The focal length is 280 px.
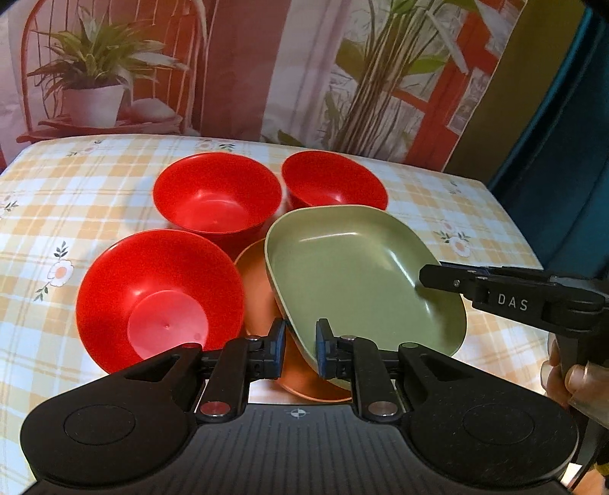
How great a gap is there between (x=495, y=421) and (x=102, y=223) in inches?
13.12

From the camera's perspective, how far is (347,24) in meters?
0.332

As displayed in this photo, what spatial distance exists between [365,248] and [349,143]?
0.358m

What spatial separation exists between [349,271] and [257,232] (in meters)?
0.083

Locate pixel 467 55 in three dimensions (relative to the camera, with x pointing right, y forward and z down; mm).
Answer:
(306, 351, -367)

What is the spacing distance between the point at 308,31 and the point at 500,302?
44.4 centimetres

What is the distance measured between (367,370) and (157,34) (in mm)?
512

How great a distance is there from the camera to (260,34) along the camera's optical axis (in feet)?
1.118

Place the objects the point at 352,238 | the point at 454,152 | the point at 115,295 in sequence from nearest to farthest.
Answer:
the point at 115,295
the point at 352,238
the point at 454,152

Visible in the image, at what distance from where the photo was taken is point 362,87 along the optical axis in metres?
0.422

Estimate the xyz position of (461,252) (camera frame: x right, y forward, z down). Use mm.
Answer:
(228, 352, -6)

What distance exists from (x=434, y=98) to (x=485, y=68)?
0.138 metres

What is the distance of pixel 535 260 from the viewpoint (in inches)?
15.88

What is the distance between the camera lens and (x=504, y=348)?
0.262m

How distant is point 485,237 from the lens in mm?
396

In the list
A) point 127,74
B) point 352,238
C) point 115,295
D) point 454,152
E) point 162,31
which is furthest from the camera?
point 454,152

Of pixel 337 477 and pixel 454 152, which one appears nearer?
pixel 337 477

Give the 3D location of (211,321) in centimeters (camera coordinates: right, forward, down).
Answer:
(-6.5, 20.3, 4.8)

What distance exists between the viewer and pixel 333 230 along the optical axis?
0.232 metres

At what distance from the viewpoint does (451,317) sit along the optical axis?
0.191m

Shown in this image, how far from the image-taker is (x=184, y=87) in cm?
39.8

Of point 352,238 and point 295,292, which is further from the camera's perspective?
point 352,238

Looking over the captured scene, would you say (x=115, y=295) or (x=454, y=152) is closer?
(x=115, y=295)
